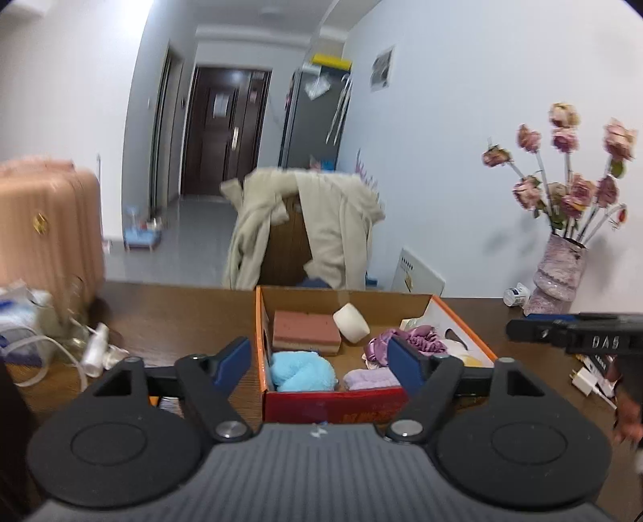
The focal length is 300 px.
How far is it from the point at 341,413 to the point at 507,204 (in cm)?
92.6

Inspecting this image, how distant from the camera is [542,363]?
471 millimetres

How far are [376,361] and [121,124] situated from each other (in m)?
2.606

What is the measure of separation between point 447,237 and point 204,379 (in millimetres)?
1284

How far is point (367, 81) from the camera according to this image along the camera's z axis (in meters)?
2.122

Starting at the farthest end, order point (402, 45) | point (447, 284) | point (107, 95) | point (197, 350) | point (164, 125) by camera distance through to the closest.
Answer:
point (164, 125) > point (107, 95) > point (402, 45) > point (447, 284) > point (197, 350)

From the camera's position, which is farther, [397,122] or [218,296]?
[397,122]

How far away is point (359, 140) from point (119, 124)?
2.024m

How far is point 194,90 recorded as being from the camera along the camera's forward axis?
3.581 meters

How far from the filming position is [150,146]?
2.664 m

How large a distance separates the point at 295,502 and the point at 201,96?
4.759 metres

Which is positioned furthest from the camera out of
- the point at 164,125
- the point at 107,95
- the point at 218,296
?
the point at 164,125

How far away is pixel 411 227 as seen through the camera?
4.982 feet

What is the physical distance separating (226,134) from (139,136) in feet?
6.295

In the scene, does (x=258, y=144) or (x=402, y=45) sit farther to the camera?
(x=258, y=144)

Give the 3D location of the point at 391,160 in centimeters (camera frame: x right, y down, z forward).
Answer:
(44.1, -66.6, 174.8)

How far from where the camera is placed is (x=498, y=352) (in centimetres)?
50.0

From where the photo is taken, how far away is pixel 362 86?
7.317 feet

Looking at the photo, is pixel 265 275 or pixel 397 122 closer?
pixel 265 275

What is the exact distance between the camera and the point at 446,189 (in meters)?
1.224

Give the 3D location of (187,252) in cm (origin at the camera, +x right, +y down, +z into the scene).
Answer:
(-114.9, -13.3, 243.5)

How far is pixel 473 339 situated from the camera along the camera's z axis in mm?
415

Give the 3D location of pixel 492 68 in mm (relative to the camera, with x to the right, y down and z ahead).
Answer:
(680, -788, 838)
